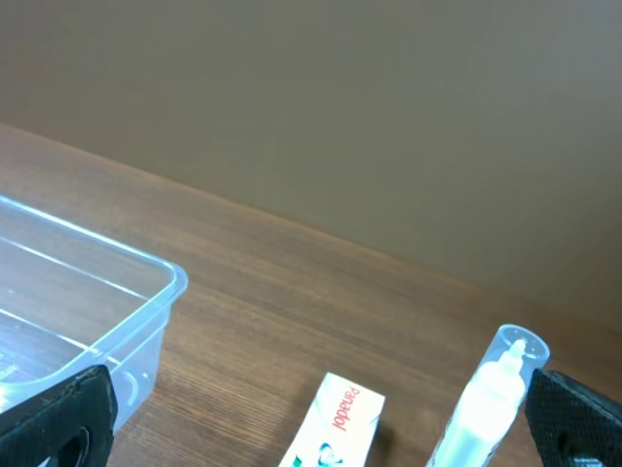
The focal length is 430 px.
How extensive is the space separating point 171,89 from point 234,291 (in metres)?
0.336

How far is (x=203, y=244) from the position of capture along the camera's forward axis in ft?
1.755

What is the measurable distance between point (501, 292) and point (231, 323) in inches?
15.86

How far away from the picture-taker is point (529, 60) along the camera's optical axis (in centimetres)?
48.7

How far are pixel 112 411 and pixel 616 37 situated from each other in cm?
58.4

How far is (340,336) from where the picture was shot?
436 millimetres

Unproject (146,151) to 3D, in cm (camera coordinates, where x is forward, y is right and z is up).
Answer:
(67.9, -25.4, 12.7)

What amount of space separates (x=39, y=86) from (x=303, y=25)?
43.9cm

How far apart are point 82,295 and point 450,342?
36.3 cm

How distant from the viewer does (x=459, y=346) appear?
0.468 metres

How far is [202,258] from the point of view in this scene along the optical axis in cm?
50.9

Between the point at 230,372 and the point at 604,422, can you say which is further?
the point at 230,372

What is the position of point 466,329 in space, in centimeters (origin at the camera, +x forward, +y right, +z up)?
(50.2, 18.5, -11.4)

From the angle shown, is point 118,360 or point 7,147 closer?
point 118,360

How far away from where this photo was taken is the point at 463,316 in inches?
20.81

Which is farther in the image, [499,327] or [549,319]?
[549,319]

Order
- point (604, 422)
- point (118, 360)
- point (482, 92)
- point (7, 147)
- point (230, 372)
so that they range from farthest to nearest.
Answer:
point (7, 147), point (482, 92), point (230, 372), point (118, 360), point (604, 422)

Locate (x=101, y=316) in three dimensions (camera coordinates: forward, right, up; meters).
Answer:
(0.349, -0.166, -0.066)

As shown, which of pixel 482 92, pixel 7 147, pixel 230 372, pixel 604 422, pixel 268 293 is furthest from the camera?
pixel 7 147

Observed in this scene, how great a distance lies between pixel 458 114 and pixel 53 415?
54.3cm

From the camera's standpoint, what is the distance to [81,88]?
66.6cm

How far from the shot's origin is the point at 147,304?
0.823ft

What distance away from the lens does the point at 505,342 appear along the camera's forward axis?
0.240m
